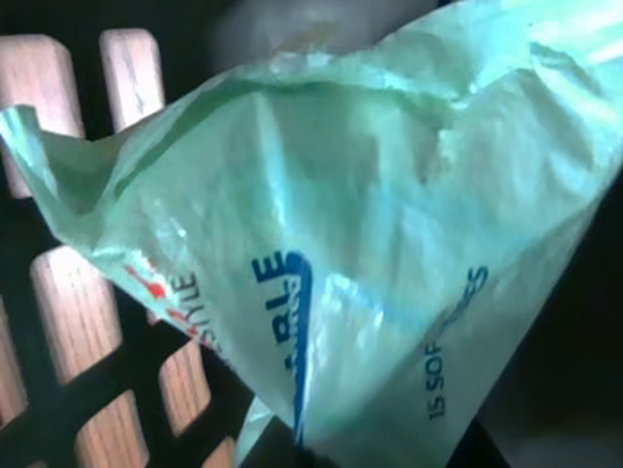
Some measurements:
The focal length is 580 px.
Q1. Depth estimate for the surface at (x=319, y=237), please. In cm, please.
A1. ~7.2 centimeters

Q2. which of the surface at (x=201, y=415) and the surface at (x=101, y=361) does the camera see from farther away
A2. the surface at (x=201, y=415)

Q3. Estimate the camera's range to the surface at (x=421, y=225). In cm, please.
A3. ~7.1 centimeters

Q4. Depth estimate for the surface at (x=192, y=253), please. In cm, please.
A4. ~7.6 centimeters

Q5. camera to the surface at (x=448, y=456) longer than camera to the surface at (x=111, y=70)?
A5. no

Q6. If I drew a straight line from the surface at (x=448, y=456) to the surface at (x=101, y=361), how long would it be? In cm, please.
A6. ~7.4 centimeters

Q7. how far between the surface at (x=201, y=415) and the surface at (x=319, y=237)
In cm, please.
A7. ~9.0 centimeters

